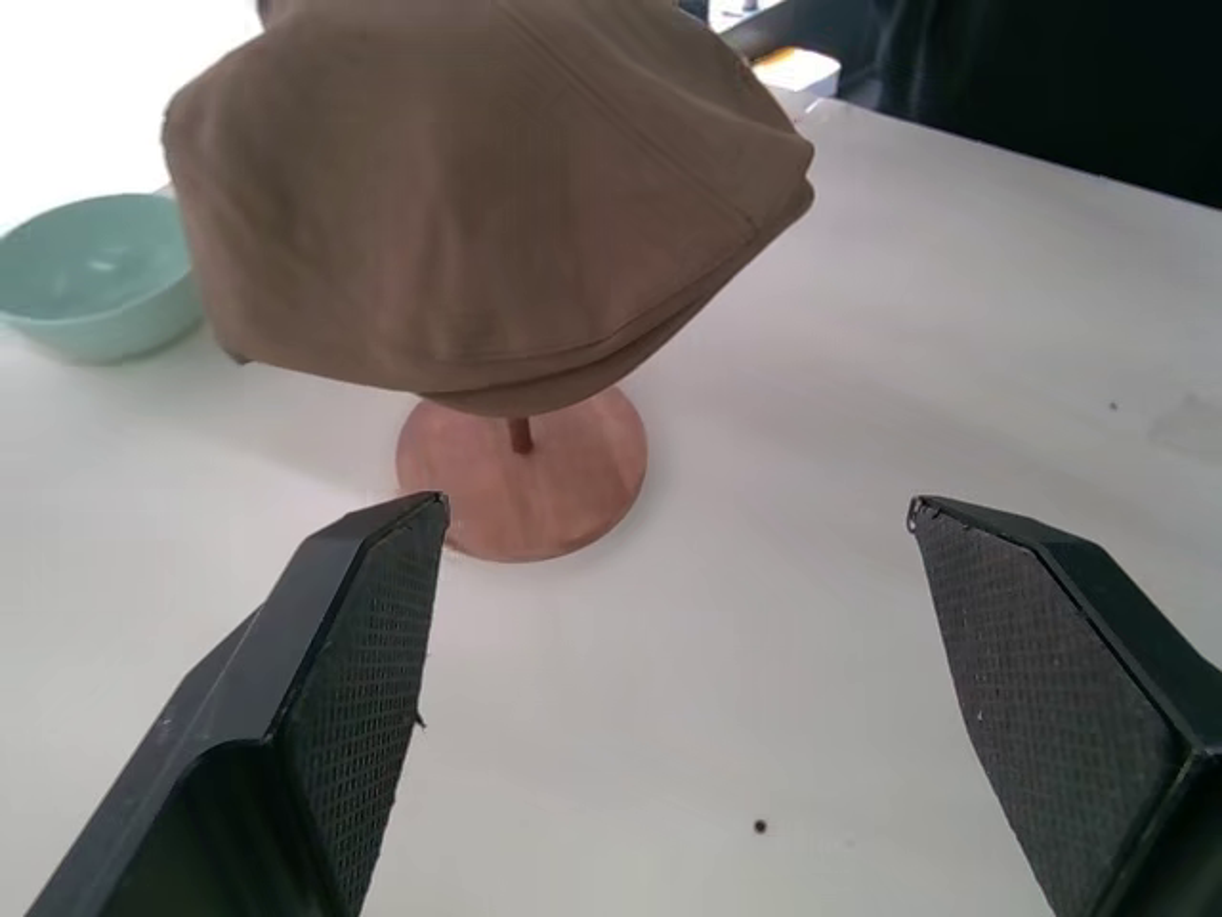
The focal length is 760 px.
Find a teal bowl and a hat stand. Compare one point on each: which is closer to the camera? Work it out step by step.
Teal bowl: pixel (96, 276), depth ≈ 48.2 cm
Hat stand: pixel (541, 486), depth ≈ 40.1 cm
Comparison: 40.1 < 48.2
Closer: hat stand
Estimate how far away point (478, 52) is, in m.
0.21
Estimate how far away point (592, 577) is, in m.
0.38
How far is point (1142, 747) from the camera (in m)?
0.06
